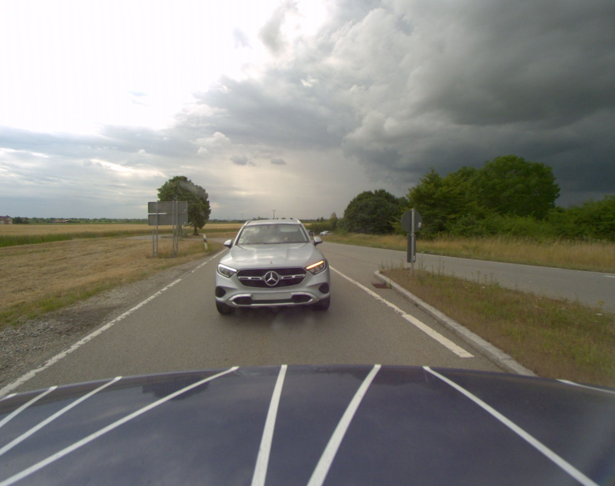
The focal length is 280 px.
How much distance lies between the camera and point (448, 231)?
2432cm

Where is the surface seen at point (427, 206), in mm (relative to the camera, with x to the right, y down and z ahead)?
(9970, -3137, 24265)

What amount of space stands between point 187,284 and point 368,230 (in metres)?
36.5

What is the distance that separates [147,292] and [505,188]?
29.0m

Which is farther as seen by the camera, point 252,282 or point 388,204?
point 388,204

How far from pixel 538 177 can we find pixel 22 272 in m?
34.4

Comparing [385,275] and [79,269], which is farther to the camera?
[79,269]

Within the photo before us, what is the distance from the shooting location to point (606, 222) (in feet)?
61.2

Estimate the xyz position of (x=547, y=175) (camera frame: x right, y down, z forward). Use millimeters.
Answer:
(20790, -5940, 25764)

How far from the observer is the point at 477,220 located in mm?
23931

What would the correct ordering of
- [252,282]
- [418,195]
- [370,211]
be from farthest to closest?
[370,211]
[418,195]
[252,282]

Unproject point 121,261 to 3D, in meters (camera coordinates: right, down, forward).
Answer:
(-9.13, 0.92, 12.80)

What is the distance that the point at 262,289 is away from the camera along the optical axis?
4.04 meters

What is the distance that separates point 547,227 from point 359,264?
18306mm

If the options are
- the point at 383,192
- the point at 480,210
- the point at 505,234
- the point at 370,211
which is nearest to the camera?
the point at 505,234

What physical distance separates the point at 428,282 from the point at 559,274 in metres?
6.19

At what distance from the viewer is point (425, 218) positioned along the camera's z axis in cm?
2663

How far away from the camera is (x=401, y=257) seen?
14.1 meters

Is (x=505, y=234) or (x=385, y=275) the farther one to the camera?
(x=505, y=234)

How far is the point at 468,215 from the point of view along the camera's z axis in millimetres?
23933

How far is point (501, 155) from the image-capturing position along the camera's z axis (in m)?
28.0

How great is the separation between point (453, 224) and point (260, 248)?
2156cm

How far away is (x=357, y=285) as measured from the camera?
7.34 meters
